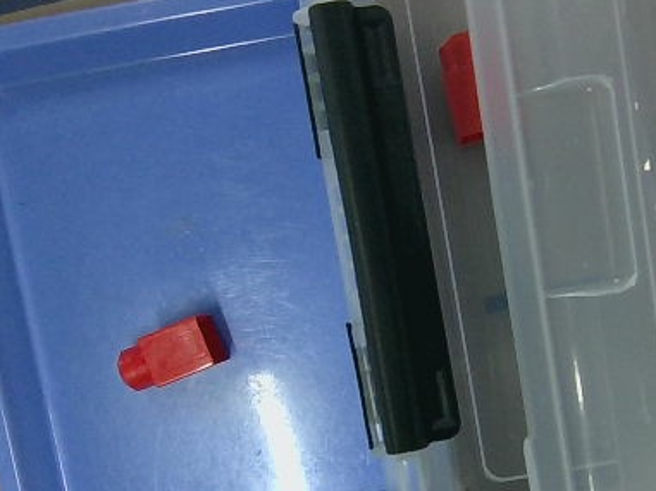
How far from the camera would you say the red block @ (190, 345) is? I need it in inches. That's 18.5 in.
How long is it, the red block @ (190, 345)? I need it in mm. It comes to about 62 mm.
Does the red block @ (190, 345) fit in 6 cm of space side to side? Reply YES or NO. YES
